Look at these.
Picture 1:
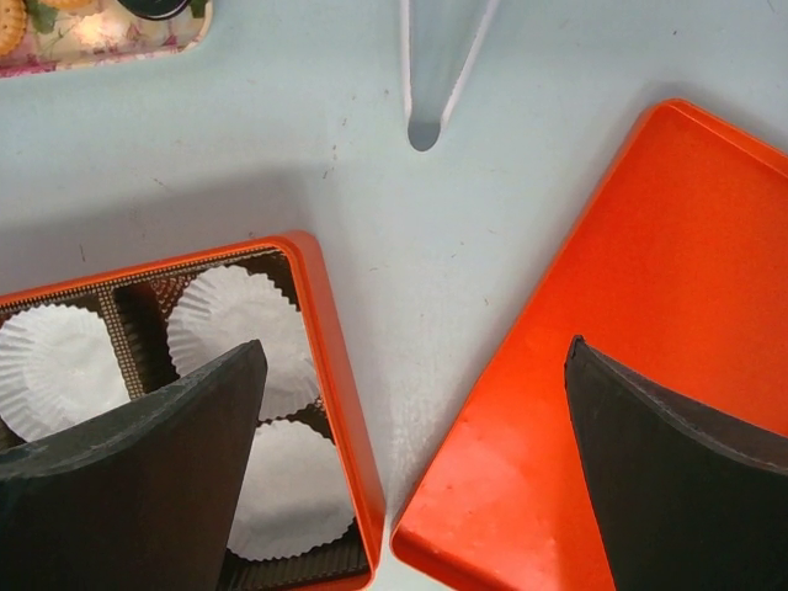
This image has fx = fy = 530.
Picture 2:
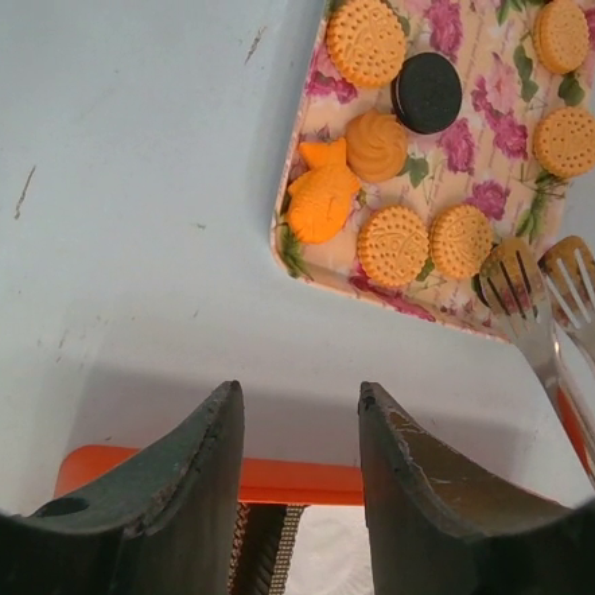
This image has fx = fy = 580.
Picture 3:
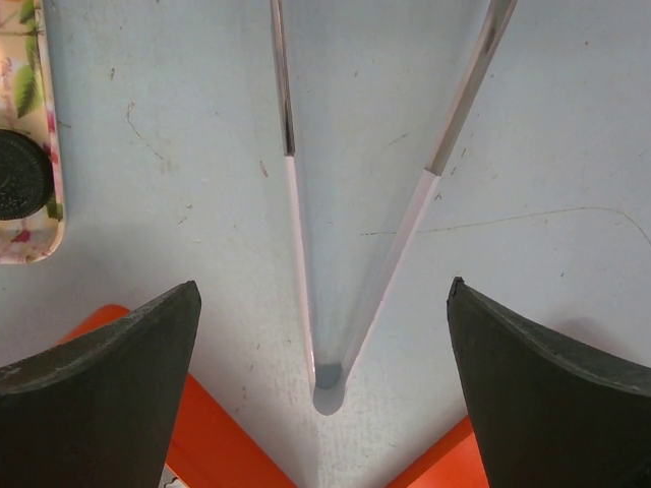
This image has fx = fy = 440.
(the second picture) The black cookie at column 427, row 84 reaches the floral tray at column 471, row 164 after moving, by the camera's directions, 0.04 meters to the right, 0.04 meters down and 0.04 meters forward.
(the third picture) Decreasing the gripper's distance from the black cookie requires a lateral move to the left.
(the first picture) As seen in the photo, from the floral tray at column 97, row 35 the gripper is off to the right.
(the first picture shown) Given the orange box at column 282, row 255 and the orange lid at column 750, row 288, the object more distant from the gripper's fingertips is the orange lid.
